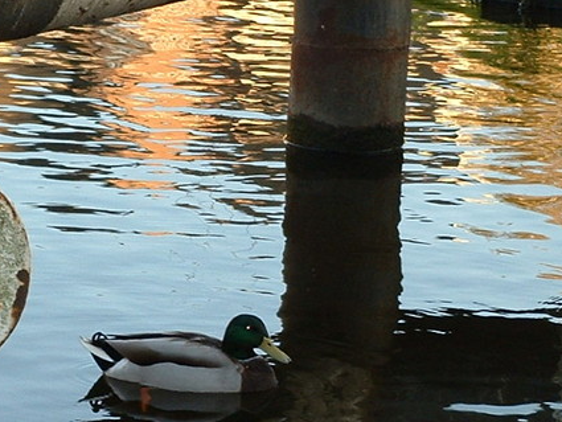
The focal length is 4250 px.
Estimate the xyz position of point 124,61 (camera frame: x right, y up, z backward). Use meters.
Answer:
(-1.14, 1.09, -30.91)

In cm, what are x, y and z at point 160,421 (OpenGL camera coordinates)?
(-52, -90, -1826)

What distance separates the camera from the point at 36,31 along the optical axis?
67.0 ft

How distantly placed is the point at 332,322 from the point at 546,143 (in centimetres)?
645

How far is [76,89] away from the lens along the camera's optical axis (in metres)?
29.1

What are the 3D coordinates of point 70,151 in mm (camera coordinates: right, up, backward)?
(-1274, 361, -25749)

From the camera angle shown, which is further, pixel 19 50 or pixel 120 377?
pixel 19 50

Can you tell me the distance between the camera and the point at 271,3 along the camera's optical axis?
36171 mm

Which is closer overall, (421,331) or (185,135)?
(421,331)

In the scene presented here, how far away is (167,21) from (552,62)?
3.61 metres

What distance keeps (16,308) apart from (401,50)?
1342cm

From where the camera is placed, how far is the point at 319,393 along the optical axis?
19.0m

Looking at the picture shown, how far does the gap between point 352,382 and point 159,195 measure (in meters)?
5.08

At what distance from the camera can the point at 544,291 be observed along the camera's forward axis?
2160 centimetres

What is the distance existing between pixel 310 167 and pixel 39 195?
108 inches

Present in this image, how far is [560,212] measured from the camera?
24094 millimetres

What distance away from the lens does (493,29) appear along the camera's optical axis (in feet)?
113

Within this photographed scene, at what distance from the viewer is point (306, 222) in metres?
24.0

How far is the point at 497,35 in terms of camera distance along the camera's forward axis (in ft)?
112

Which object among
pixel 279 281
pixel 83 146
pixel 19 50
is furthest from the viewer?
pixel 19 50

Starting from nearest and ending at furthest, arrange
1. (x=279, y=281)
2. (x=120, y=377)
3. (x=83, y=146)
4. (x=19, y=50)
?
1. (x=120, y=377)
2. (x=279, y=281)
3. (x=83, y=146)
4. (x=19, y=50)

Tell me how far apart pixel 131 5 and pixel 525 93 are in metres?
8.80

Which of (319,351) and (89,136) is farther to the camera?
(89,136)
